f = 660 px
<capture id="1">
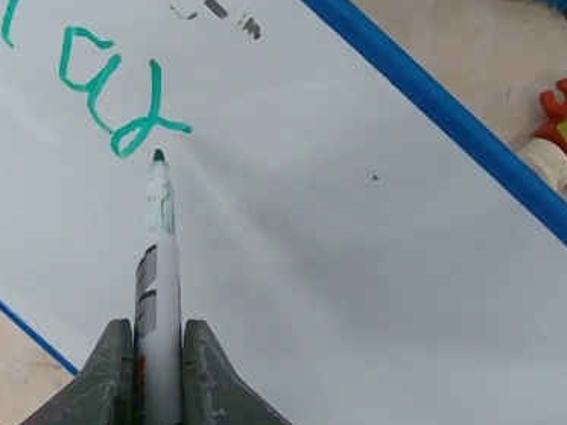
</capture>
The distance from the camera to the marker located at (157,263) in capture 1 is 142 mm.
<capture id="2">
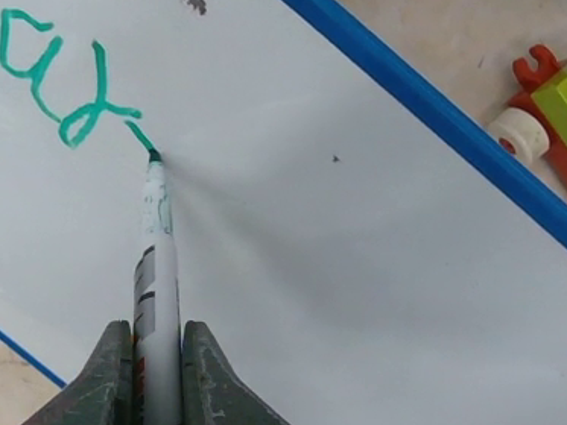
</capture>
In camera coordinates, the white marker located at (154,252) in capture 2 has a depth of 145 mm.
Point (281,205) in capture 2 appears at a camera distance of 172 mm.
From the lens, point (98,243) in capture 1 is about 230 mm away.
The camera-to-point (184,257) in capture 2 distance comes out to 199 mm.
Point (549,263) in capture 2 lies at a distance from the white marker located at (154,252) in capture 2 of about 88 mm.
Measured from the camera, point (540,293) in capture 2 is 161 mm away.
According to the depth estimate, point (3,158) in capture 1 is 225 mm from the camera.
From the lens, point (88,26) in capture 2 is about 160 mm away.
